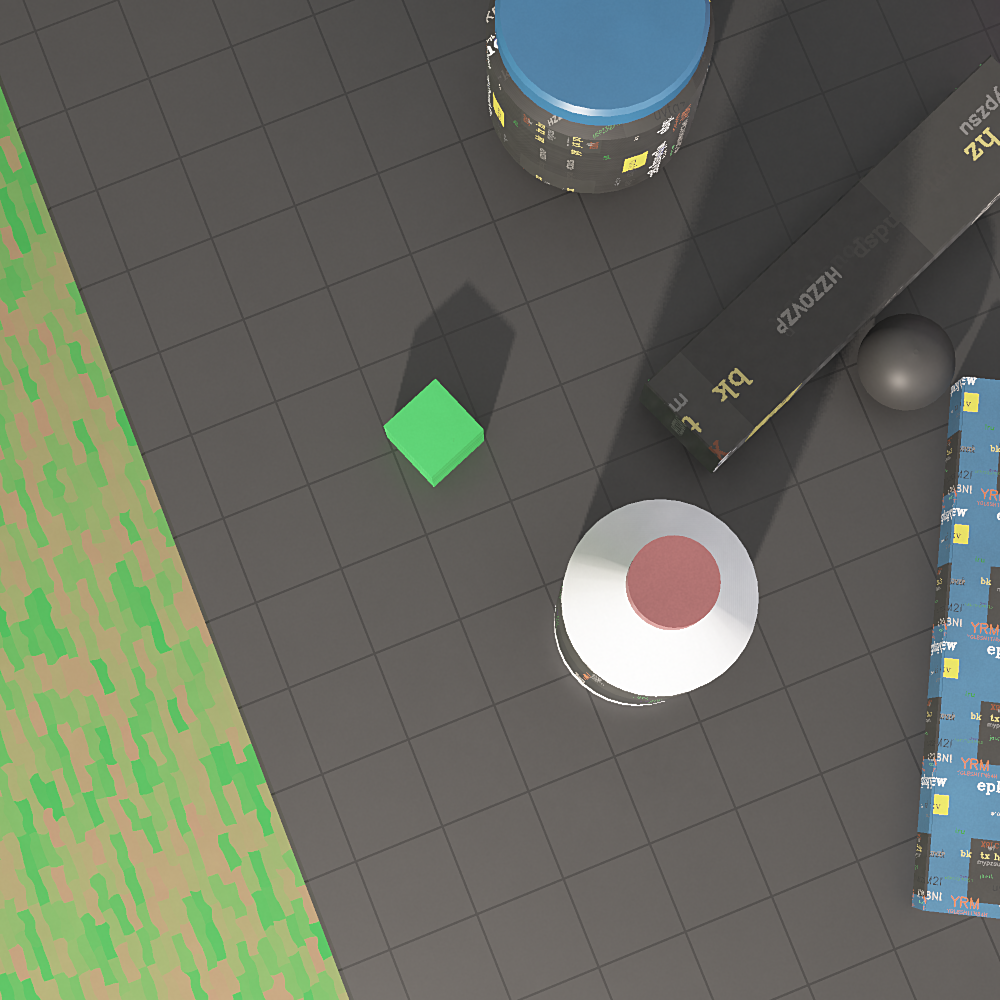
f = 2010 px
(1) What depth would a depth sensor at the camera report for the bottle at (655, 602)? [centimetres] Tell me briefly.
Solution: Maybe 64.8 cm.
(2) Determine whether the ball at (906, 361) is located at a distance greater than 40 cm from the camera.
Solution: Yes.
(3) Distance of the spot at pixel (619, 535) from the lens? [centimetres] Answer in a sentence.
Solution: It's about 69.2 cm away.
